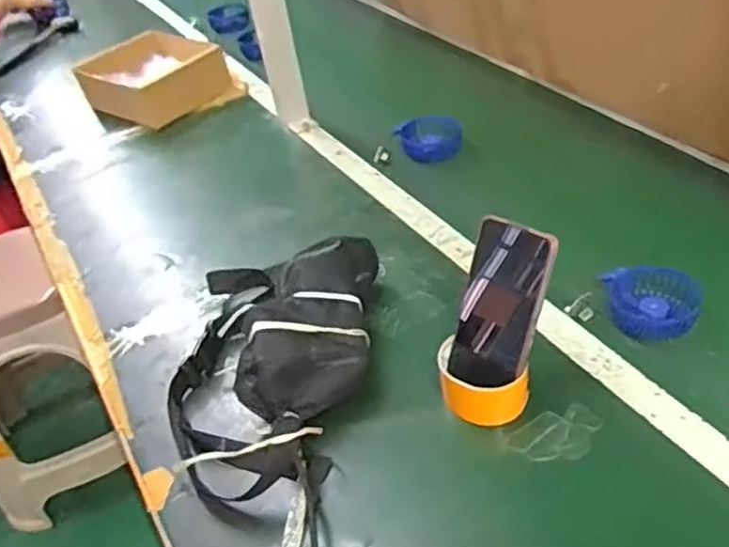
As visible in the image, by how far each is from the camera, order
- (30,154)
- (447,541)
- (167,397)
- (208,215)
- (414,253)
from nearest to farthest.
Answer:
(447,541) < (167,397) < (414,253) < (208,215) < (30,154)

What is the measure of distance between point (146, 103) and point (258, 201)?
0.33 meters

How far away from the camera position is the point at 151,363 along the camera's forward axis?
75.6 centimetres

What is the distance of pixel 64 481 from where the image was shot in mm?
1396

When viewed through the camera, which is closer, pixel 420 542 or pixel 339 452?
pixel 420 542

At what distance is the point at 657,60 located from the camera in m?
0.88

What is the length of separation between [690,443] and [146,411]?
0.51 metres

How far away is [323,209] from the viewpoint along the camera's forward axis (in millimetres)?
933

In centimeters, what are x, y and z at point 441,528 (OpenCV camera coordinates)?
(6.3, 21.0, 54.3)

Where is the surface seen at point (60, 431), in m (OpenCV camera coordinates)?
(-0.719, 0.387, 1.697)

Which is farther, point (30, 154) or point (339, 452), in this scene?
point (30, 154)

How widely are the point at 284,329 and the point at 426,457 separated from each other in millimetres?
173

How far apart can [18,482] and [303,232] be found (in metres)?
0.90

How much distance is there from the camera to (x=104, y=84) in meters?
1.19

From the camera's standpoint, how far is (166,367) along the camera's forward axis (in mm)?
750

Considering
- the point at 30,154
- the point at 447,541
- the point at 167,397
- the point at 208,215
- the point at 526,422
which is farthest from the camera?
the point at 30,154

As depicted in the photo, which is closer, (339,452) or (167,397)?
(339,452)

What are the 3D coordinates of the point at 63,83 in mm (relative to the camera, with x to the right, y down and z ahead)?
(-566, -347, 1470)

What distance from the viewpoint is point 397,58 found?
157.1cm

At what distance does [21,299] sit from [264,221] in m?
0.64

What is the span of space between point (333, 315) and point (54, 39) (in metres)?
1.23

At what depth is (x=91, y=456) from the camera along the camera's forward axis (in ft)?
4.63

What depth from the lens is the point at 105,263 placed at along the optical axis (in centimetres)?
92.5
